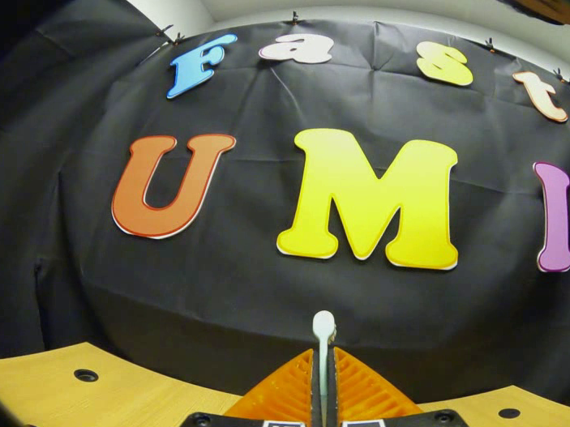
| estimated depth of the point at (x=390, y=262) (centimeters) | 41 |
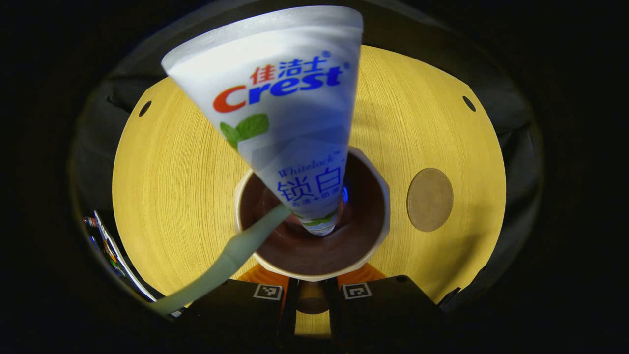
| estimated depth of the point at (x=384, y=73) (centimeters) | 25 |
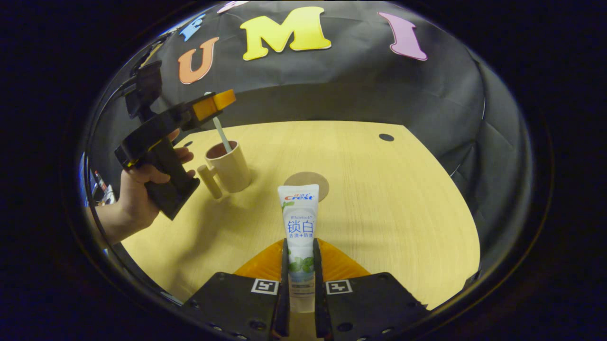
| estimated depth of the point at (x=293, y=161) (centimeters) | 35 |
